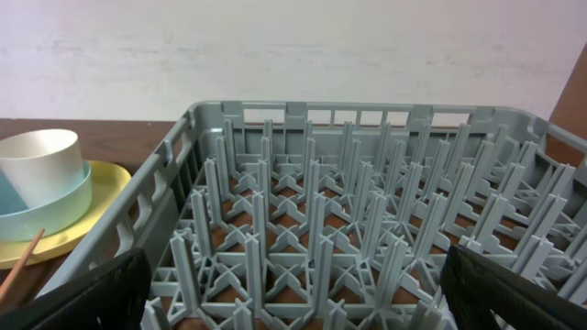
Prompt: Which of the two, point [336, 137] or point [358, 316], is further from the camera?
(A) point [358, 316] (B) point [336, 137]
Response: B

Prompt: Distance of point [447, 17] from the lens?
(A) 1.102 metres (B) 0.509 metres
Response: B

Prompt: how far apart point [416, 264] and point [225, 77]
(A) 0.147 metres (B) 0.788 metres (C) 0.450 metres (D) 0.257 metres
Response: C

